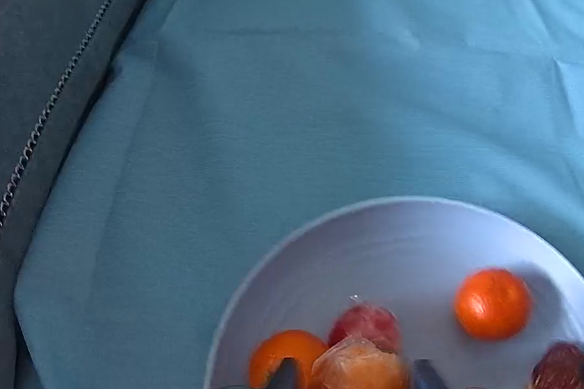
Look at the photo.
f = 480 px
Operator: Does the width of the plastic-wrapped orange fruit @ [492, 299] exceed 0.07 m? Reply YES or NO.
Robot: NO.
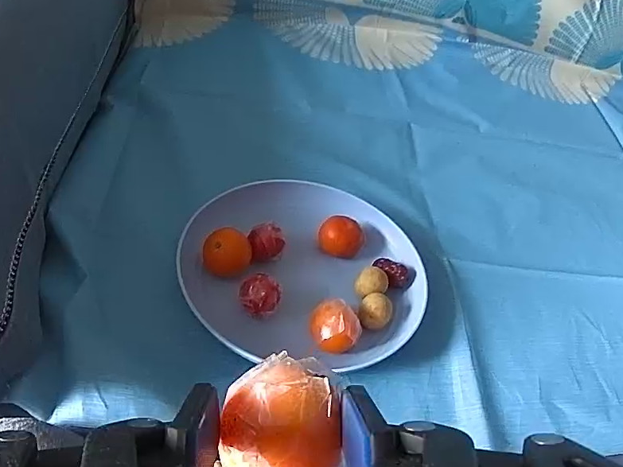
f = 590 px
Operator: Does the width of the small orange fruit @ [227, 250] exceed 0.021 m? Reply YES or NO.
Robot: YES.
